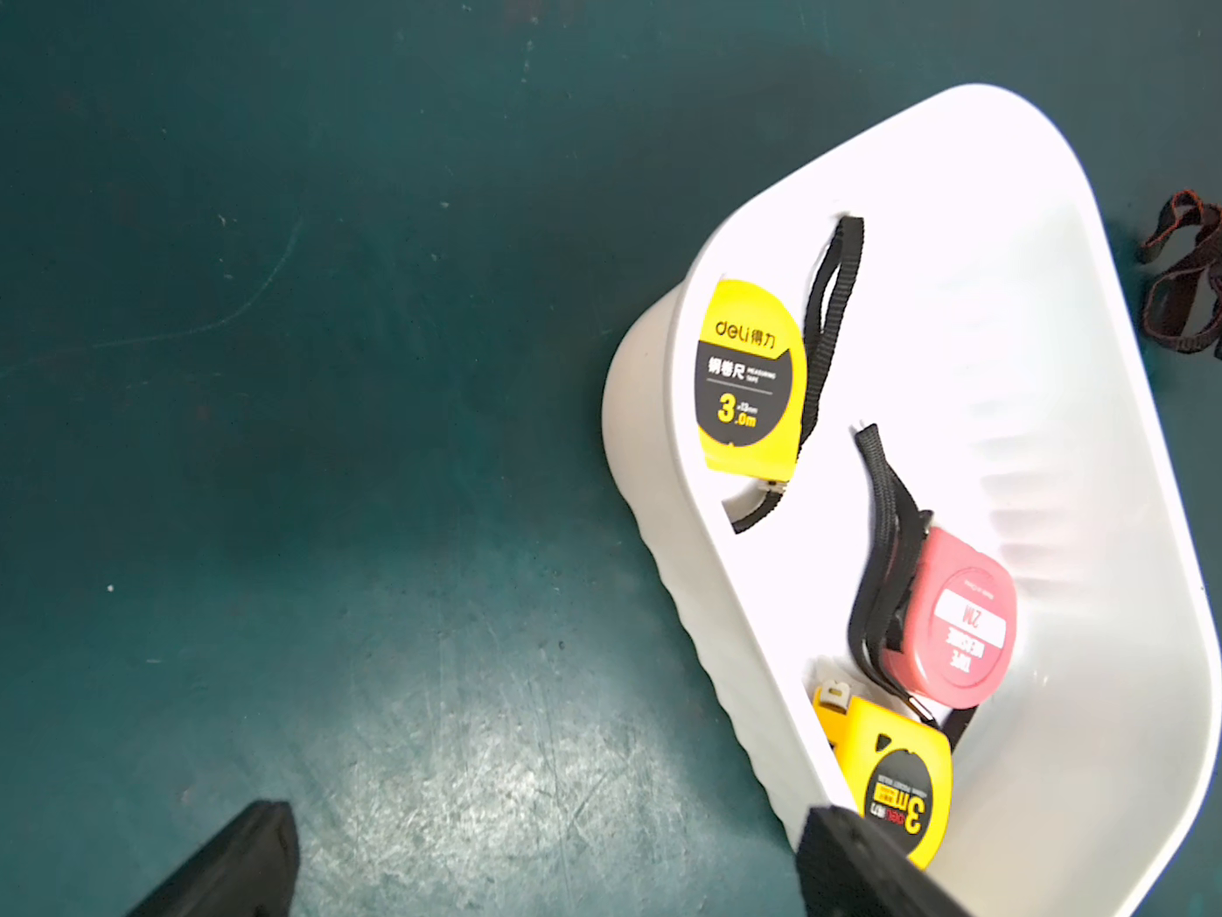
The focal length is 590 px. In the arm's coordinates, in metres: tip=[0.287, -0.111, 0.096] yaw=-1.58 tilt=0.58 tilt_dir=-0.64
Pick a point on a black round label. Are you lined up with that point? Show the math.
Black round label: pixel (743, 384)
Going straight down, the gripper lands at: (447, 688)
Gap right in the image ≈ 0.082 m
Gap up in the image ≈ 0.084 m
Image right, in the arm's axes = (cos(yaw), sin(yaw)) = (cos(-1.58), sin(-1.58)) = (-0.009, -1.000)
Image up, in the arm's axes = (-sin(yaw), cos(yaw)) = (1.000, -0.009)
Move = gap right × image right + gap up × image up = 0.082 × (-0.009, -1.000) + 0.084 × (1.000, -0.009) = (0.083, -0.083) m
Goal = tip + move = (0.287, -0.111) + (0.083, -0.083) = (0.370, -0.194) m
Distance to move = √(0.083² + (-0.083)²) = 0.117 m
Lined up (within 0.02 m)? 0.117 ≥ 0.02, so no
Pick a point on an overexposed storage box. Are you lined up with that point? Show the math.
Overexposed storage box: pixel (988, 362)
Going straight down, the gripper lands at: (447, 688)
Gap right in the image ≈ 0.192 m
Gap up in the image ≈ 0.099 m
Image right, in the arm's axes = (cos(yaw), sin(yaw)) = (cos(-1.58), sin(-1.58)) = (-0.009, -1.000)
Image up, in the arm's axes = (-sin(yaw), cos(yaw)) = (1.000, -0.009)
Move = gap right × image right + gap up × image up = 0.192 × (-0.009, -1.000) + 0.099 × (1.000, -0.009) = (0.097, -0.193) m
Goal = tip + move = (0.287, -0.111) + (0.097, -0.193) = (0.384, -0.304) m
Distance to move = √(0.097² + (-0.193)²) = 0.216 m
Lined up (within 0.02 m)? 0.216 ≥ 0.02, so no
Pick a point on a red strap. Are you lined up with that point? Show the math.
Red strap: pixel (1169, 300)
Going straight down, the gripper lands at: (447, 688)
Gap right in the image ≈ 0.341 m
Gap up in the image ≈ 0.140 m
Image right, in the arm's axes = (cos(yaw), sin(yaw)) = (cos(-1.58), sin(-1.58)) = (-0.009, -1.000)
Image up, in the arm's axes = (-sin(yaw), cos(yaw)) = (1.000, -0.009)
Move = gap right × image right + gap up × image up = 0.341 × (-0.009, -1.000) + 0.140 × (1.000, -0.009) = (0.137, -0.342) m
Goal = tip + move = (0.287, -0.111) + (0.137, -0.342) = (0.424, -0.453) m
Distance to move = √(0.137² + (-0.342)²) = 0.368 m
Lined up (within 0.02 m)? 0.368 ≥ 0.02, so no
